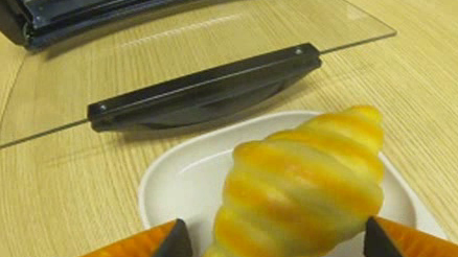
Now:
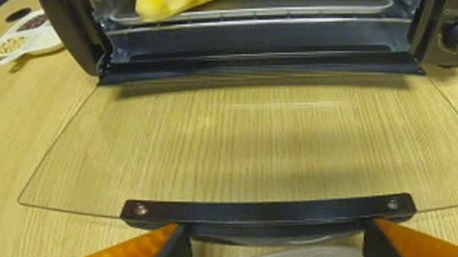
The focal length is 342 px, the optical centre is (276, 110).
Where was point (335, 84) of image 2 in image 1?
[228, 1]
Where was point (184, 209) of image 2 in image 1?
[134, 97]
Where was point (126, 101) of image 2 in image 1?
[55, 59]
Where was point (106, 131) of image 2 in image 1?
[47, 82]
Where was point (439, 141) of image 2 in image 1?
[329, 21]
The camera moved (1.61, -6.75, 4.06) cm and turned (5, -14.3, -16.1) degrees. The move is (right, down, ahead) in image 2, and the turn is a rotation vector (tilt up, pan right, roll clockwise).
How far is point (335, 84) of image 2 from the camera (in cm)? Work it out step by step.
Match in image 1: (228, 1)
Lens distortion: too large to triangulate
Estimated depth ≈ 29.1 cm
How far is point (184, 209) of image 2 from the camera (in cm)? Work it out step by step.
Match in image 1: (134, 97)
Lens distortion: too large to triangulate
Estimated depth ≈ 16.9 cm
